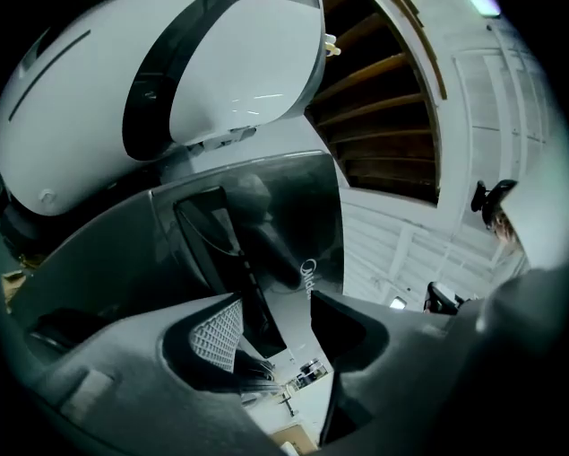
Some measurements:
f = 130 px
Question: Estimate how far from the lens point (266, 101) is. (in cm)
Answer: About 23.5 cm from the camera.

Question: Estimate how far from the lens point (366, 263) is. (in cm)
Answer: About 240.5 cm from the camera.

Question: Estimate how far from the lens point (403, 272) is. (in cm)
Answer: About 167.7 cm from the camera.

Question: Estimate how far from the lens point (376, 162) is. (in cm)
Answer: About 137.4 cm from the camera.

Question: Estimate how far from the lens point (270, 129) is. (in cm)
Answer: About 130.1 cm from the camera.

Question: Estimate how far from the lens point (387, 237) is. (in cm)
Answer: About 182.7 cm from the camera.

